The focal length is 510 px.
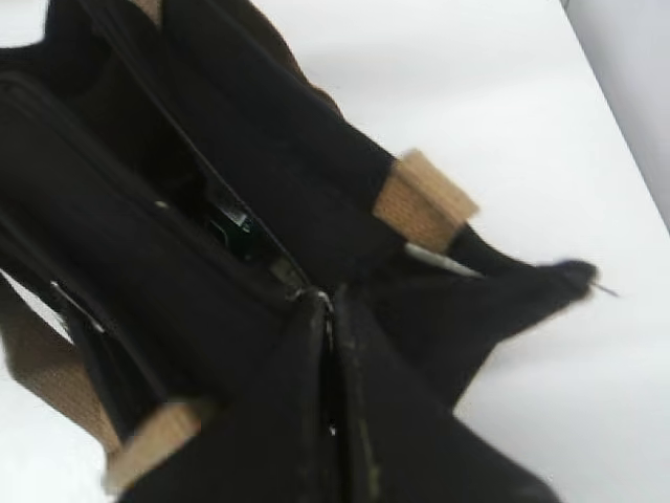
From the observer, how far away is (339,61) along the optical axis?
406 millimetres

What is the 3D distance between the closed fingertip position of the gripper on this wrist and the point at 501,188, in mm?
267

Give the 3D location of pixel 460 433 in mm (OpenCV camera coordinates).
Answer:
(16, 27, 69)

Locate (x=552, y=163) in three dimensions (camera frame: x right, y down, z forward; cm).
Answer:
(15.1, -4.8, 36.3)

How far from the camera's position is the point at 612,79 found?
0.409 m

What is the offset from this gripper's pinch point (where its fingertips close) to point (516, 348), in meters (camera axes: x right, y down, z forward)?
(0.110, 0.045, 0.192)

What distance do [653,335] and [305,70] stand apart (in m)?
0.302

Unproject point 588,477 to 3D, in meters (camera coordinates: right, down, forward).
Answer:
(0.138, 0.134, 0.284)

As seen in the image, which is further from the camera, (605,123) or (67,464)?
(605,123)

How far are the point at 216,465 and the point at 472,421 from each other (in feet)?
0.885

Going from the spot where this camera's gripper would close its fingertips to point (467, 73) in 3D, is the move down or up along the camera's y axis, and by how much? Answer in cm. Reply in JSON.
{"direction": "up", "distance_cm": 14.7}

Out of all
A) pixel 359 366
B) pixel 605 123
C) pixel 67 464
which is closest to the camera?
pixel 359 366

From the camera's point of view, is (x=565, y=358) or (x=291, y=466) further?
(x=565, y=358)

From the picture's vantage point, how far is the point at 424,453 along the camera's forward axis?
0.209ft

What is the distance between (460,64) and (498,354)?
22.2 cm

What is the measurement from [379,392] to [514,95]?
1.166 ft

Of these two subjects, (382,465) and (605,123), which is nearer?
(382,465)

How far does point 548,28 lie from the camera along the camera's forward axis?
41.0cm

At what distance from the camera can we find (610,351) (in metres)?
0.311

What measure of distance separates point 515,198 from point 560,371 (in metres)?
0.115

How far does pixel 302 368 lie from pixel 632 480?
0.282 m

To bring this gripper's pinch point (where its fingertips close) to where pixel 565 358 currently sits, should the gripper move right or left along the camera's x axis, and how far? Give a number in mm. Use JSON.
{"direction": "right", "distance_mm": 138}

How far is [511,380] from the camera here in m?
0.305

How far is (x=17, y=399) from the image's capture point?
12.17 inches

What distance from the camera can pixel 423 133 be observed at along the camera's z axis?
14.81 inches

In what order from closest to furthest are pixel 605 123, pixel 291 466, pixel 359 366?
pixel 291 466 → pixel 359 366 → pixel 605 123

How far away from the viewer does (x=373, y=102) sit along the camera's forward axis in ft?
1.280
